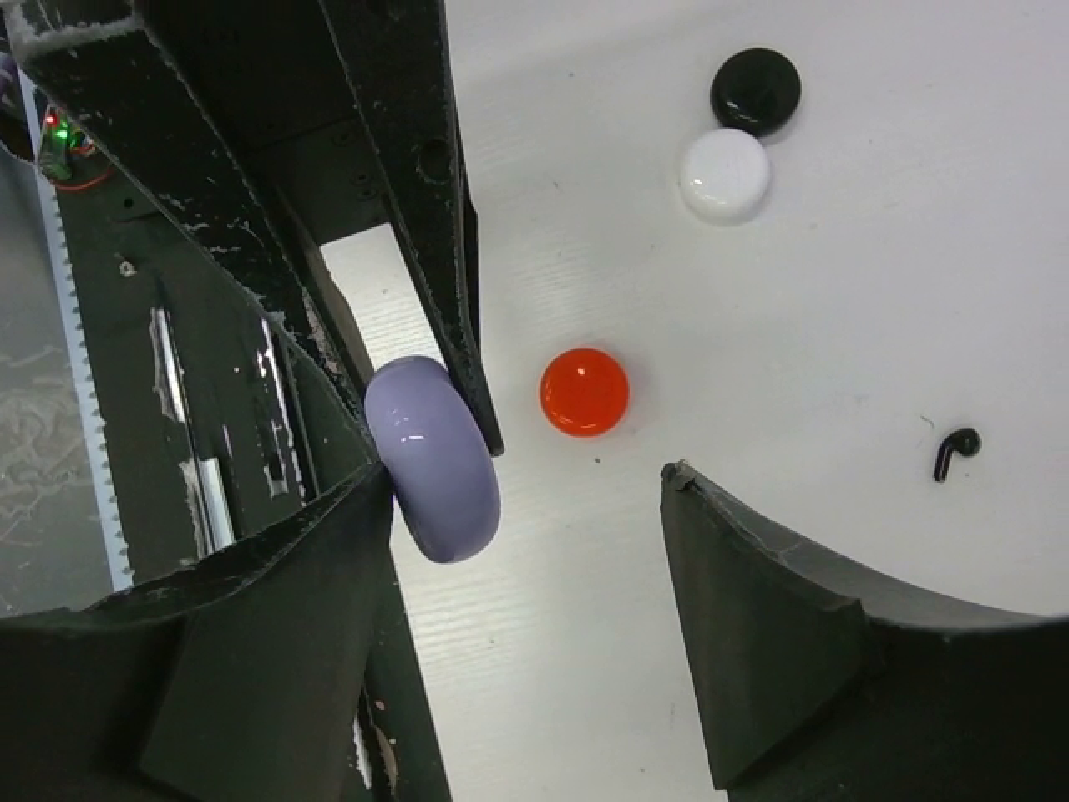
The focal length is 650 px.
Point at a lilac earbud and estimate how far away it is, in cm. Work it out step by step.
Pixel: (428, 438)
Endpoints: (395, 360), (474, 553)
Span in the image = √((474 − 395)² + (553 − 360)²) = 209 px
Physical span ≈ 4.9 cm
Distance from the camera = focal length × physical span ÷ span in the image = 650 × 4.9 ÷ 209 = 15.2 cm
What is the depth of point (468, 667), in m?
0.36
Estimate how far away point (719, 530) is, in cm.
10.4
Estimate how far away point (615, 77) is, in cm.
38.2
